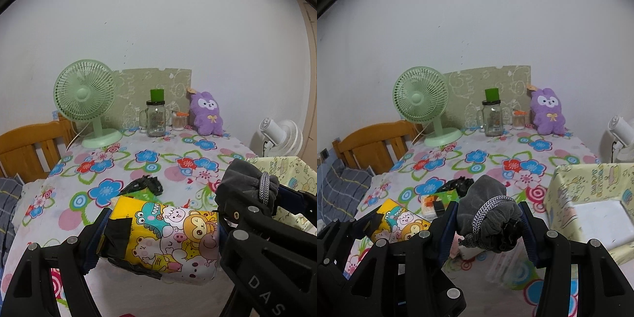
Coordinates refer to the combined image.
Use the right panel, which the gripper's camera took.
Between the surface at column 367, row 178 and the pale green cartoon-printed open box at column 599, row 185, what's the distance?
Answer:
112.3 centimeters
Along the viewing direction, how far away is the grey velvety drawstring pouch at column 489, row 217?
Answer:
8.7 centimeters
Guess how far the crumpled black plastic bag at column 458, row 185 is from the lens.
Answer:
30.9 centimeters
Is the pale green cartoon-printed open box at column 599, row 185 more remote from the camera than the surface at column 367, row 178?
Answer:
No
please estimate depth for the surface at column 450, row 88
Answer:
64.4 centimeters
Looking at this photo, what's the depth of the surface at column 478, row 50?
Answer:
53.7 centimeters
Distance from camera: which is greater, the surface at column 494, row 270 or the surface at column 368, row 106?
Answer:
The surface at column 368, row 106
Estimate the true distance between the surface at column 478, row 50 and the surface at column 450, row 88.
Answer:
22.0 centimeters
